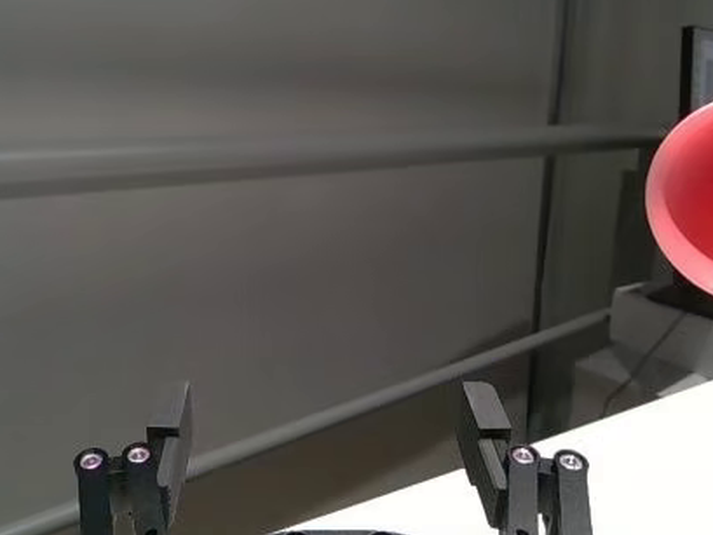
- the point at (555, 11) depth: 55 inches
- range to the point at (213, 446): 40 inches
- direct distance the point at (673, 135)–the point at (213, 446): 36 inches
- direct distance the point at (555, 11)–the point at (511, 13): 6 inches
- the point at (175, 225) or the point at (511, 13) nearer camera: The point at (175, 225)
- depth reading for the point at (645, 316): 53 inches
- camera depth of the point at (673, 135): 9 inches
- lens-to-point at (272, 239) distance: 40 inches
